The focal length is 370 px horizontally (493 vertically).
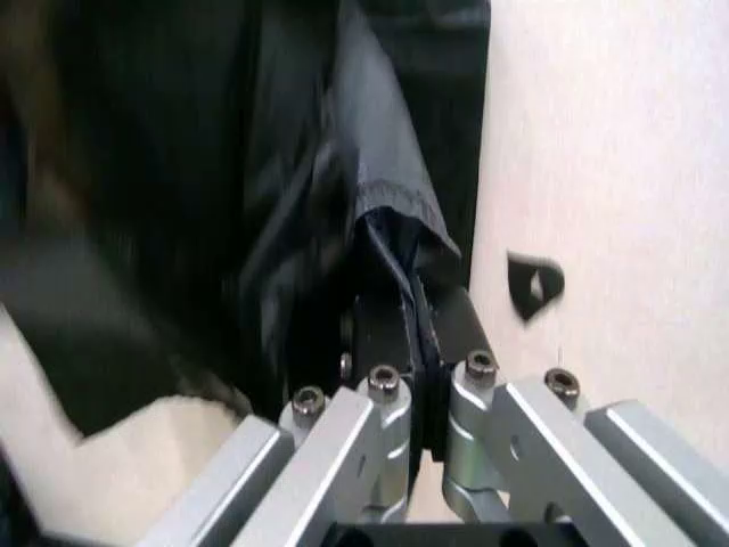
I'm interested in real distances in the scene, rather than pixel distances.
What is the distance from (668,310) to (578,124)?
143 mm

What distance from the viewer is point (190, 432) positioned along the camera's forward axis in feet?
1.584

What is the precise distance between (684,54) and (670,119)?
3.1 centimetres

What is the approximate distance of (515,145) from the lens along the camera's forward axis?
0.928ft

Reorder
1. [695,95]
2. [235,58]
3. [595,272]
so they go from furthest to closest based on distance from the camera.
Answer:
[595,272]
[695,95]
[235,58]

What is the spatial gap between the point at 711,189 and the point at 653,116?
0.061 metres

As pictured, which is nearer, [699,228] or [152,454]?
[699,228]

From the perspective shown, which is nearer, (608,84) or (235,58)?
(235,58)

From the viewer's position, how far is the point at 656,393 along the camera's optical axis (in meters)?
0.327

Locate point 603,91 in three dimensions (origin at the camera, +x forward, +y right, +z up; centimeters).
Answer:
(25.8, 17.1, 9.7)

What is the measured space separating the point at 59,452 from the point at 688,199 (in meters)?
0.809

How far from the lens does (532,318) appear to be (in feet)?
1.081

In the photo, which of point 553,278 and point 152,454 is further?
point 152,454

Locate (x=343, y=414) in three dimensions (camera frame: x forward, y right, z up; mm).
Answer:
(77, -4, -22)

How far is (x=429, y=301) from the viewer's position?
0.391 feet

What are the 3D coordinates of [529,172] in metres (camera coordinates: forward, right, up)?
(0.288, 0.132, 0.060)

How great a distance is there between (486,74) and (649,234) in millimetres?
158

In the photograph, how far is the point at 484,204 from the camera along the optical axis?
0.997ft

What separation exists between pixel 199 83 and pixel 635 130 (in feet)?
0.948

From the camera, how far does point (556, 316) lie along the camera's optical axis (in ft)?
1.061

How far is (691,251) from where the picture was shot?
281 mm

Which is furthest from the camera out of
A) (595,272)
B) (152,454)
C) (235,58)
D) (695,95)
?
(152,454)

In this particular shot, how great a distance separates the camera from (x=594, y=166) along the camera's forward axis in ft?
0.905
